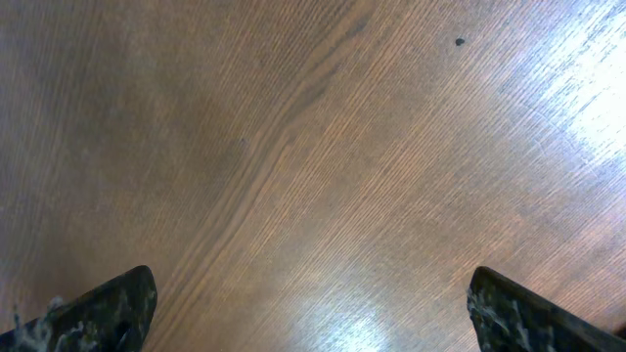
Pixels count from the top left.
From the lens, the surface at <370, 58> is about two hundred sixteen millimetres away.
The surface at <307, 71> is at a depth of two hundred twenty-six millimetres.
The direct distance between the surface at <572, 201> and the surface at <357, 49> works out to one hundred ninety-two millimetres.
The direct distance between the surface at <129, 64> and the surface at <115, 76> works out to seventeen millimetres.
Measured from the camera, the surface at <572, 201> is two hundred thirty millimetres away.
From the viewpoint of this photo, the surface at <129, 64> is two hundred forty-six millimetres away.
